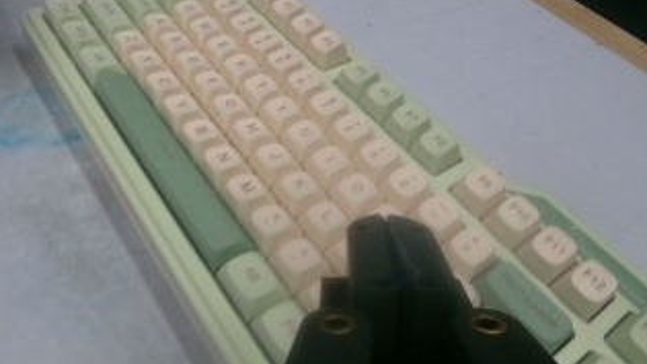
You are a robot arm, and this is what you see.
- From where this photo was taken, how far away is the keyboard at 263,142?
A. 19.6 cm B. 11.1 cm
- A.
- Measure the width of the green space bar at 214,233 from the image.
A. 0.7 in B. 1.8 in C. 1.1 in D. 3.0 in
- A.
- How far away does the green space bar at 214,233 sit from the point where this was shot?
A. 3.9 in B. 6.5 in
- B.
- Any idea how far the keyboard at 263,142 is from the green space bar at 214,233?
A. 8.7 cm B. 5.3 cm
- B.
